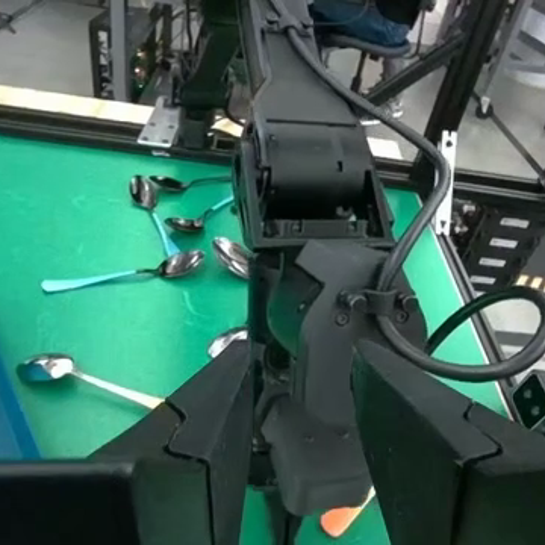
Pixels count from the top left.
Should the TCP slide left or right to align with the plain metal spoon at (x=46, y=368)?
left
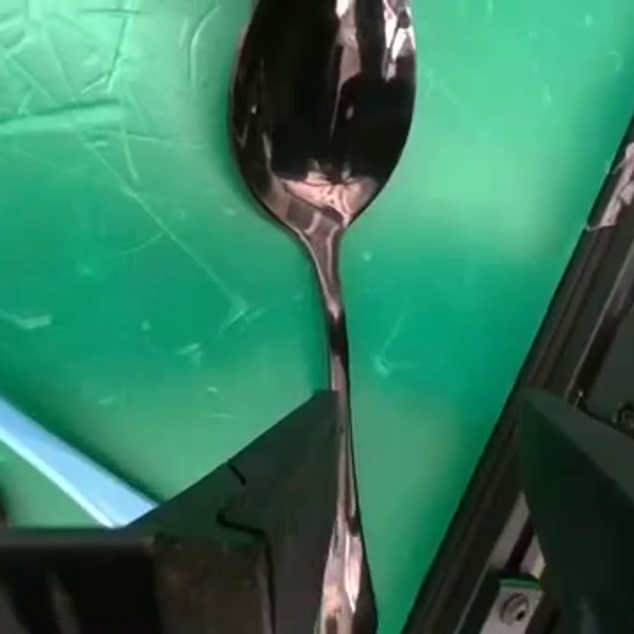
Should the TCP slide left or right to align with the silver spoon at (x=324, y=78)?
left
